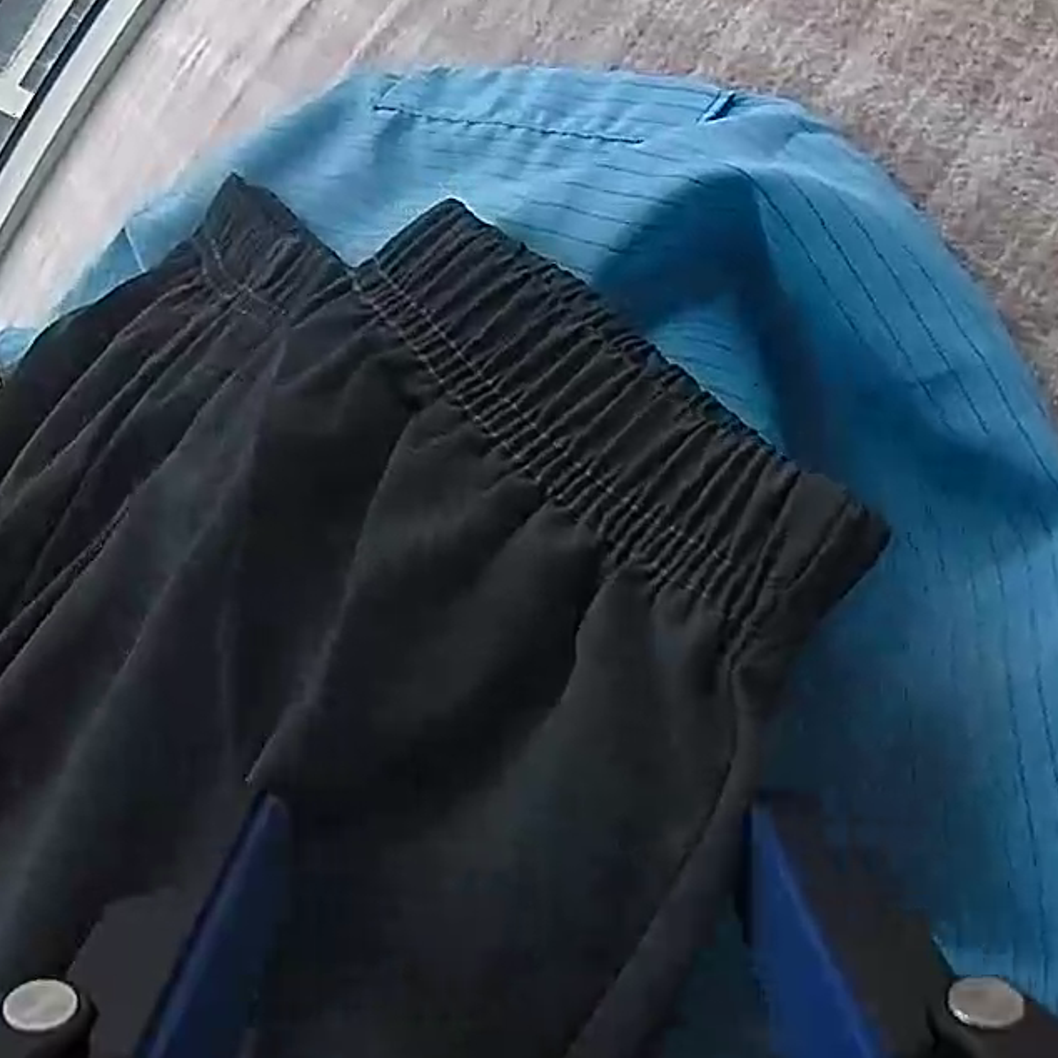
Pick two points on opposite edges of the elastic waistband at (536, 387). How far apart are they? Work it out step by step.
Actual size ≈ 3.1 cm
Edges: (495, 448), (598, 300)
Size in pixels = √((598 − 495)² + (448 − 300)²) = 180 px
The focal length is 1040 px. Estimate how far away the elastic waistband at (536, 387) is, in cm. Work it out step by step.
Depth = focal length × actual size / size in pixels = 1040 × 3.1 / 180 = 17.9 cm
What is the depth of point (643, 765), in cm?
14.1
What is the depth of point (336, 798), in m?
0.16
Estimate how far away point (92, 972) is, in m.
0.08
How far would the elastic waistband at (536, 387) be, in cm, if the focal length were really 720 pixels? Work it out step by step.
Depth = focal length × actual size / size in pixels = 720 × 3.1 / 180 = 12.4 cm
